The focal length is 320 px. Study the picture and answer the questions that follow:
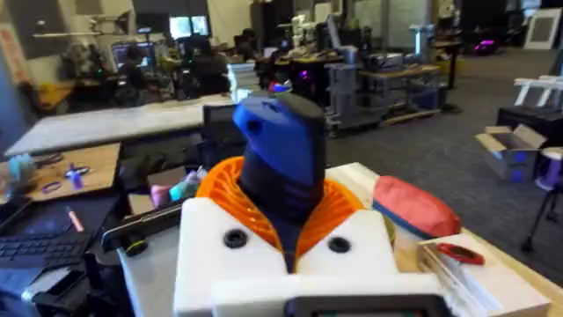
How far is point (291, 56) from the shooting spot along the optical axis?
5.119m

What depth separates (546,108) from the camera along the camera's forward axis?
3.157 m

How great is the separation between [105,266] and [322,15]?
18.055ft

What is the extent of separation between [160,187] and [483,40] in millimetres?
7593

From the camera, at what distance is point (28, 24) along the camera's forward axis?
4.527 m

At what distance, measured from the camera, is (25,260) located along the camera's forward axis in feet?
2.406

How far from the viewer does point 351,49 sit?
4.356 m

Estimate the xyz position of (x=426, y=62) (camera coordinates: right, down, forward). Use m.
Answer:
(2.137, -1.373, 4.867)

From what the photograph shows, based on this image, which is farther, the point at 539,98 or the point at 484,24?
the point at 484,24

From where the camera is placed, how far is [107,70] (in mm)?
3451

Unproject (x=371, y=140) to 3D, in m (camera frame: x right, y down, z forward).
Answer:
(1.117, -0.170, 4.147)

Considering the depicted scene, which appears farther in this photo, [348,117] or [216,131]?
[348,117]

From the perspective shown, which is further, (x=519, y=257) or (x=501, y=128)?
(x=501, y=128)

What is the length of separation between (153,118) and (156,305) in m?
2.415

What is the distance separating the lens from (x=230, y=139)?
6.975ft

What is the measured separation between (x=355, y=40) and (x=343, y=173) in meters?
4.239

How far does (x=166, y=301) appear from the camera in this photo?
293 mm
